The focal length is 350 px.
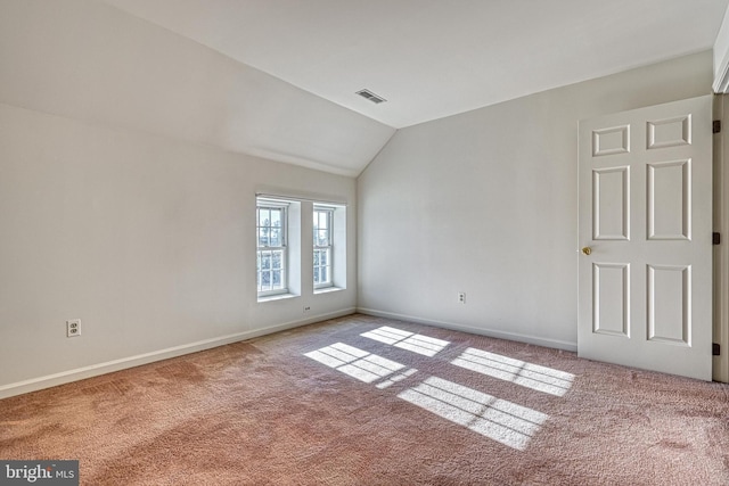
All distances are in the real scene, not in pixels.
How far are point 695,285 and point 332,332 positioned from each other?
133 inches

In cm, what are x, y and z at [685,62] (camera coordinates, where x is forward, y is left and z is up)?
(293, -265, 150)

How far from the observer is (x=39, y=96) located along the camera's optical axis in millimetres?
2578

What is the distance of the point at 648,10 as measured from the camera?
2346 millimetres

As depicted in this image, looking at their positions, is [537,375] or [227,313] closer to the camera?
[537,375]

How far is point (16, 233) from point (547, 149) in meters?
4.58

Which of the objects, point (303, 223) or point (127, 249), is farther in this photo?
point (303, 223)

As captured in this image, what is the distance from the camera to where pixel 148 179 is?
3.23m

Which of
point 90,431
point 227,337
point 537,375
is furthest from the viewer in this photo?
point 227,337

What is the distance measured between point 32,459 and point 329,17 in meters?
3.05

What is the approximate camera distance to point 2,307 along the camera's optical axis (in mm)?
2506

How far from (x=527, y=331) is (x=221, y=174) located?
3.64 meters

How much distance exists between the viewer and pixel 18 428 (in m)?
2.10

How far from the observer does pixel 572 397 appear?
2.50 m

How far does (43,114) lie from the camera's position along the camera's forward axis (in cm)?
268

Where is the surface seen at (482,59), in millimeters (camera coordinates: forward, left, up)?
(2957, -984, 1531)

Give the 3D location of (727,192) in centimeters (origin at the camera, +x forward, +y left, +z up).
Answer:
(271, -278, 38)

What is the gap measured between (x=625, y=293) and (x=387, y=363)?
84.6 inches

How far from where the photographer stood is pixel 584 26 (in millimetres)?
2508

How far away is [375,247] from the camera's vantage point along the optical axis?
5094 millimetres

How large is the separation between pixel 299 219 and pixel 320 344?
1625 mm

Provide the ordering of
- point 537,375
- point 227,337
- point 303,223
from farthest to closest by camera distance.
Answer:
point 303,223
point 227,337
point 537,375

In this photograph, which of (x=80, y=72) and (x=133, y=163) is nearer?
(x=80, y=72)
